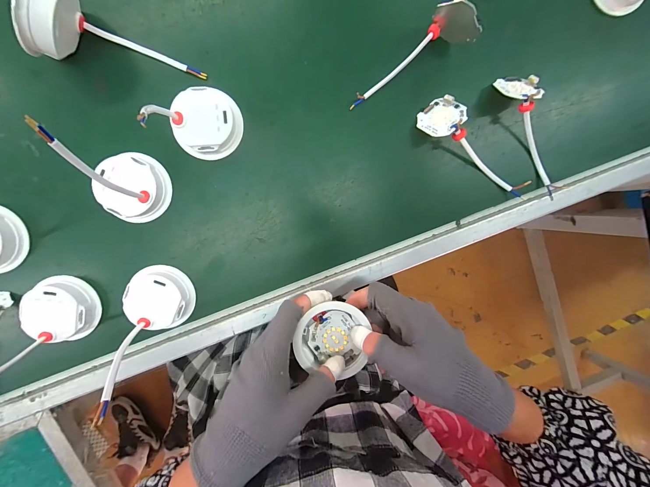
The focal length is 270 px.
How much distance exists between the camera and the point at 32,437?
0.333 meters

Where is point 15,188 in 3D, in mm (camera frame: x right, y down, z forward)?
(-332, -59, 294)

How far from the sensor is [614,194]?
1.697 ft

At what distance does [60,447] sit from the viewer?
337 mm

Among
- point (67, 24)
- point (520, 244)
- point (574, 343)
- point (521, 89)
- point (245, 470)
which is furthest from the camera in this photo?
point (574, 343)

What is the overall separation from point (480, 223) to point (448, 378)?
0.657 feet

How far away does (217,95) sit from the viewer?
11.04 inches

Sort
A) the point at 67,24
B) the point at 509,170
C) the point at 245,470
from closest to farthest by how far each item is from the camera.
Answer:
1. the point at 245,470
2. the point at 67,24
3. the point at 509,170

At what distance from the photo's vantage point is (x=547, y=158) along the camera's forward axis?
1.101ft

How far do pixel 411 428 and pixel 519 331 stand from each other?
4.193ft

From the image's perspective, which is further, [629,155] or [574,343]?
[574,343]

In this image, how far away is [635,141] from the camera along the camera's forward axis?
1.140ft

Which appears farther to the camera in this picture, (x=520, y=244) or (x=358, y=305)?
(x=520, y=244)

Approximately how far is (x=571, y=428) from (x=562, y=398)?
0.106ft

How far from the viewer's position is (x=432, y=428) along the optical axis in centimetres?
30.0

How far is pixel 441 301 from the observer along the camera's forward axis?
1.200 meters

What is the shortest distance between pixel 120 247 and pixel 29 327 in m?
0.116

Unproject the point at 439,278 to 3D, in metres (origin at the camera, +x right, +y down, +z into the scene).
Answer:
(0.495, 0.150, 1.180)

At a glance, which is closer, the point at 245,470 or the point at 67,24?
the point at 245,470

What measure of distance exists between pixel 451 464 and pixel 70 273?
431 mm

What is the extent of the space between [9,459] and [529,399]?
0.585 meters

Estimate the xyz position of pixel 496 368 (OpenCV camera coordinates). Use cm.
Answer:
(81.9, 59.7, 131.3)

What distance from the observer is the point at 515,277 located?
1.143 meters
